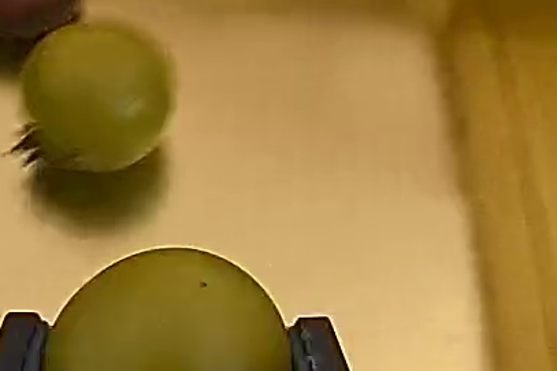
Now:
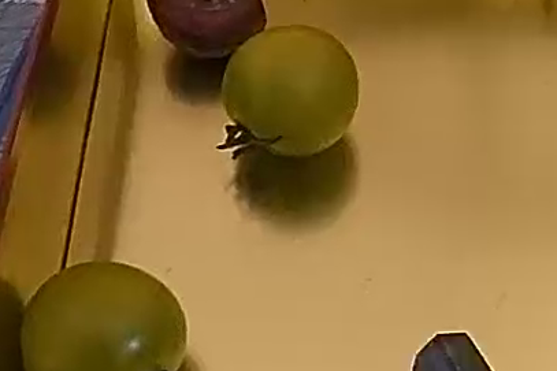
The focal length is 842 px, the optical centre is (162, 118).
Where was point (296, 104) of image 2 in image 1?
[100, 117]
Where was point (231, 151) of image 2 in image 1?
[26, 154]
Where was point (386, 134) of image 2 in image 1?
[208, 136]
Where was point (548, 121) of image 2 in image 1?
[387, 150]
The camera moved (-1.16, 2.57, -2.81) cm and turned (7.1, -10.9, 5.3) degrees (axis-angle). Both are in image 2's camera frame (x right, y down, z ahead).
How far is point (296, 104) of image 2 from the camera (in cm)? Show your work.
Match in image 1: (100, 117)
Lens distortion: small
With the camera's turn undone = (100, 117) rotated by (-7.1, 10.9, -5.3) degrees = (266, 221)
Parallax in y = 221 - 104 = 117 px
Pixels from centre = 221 - 118 = 103 px
Depth = (focal length × move down - pixels from centre × move ahead) / parallax = (842 × 2.57 - 103 × (-2.81)) / 117 = (2163.94 - (-289.43)) / 117 = 2453.37 / 117 = 21.0 cm
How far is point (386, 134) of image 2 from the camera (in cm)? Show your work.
Match in image 1: (208, 136)
Lens distortion: too large to triangulate
Depth by eye ≈ 23.3 cm
